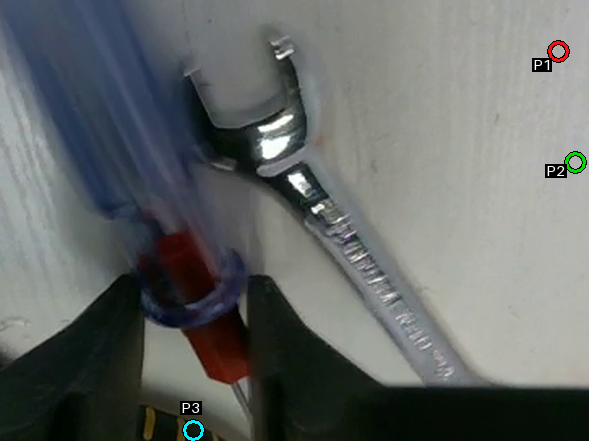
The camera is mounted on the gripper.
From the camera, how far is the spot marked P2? Close to 15.7 cm.
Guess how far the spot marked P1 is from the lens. 14.0 cm from the camera.
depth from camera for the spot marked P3 16.7 cm.
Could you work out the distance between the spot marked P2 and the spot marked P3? They're about 11.6 cm apart.
